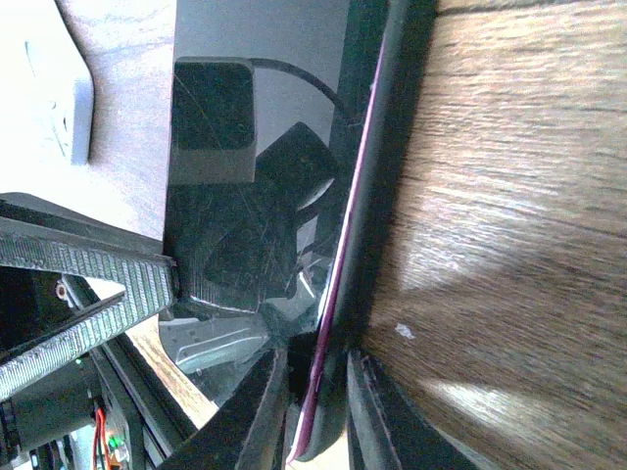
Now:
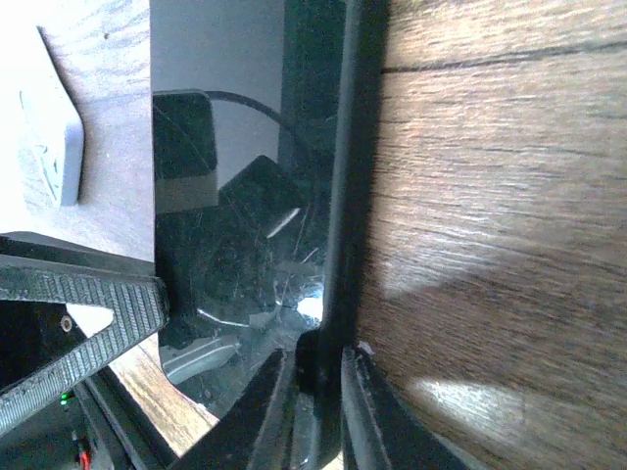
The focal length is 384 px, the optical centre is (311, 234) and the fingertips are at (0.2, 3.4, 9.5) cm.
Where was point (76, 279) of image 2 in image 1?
[91, 253]
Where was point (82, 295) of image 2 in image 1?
[96, 269]
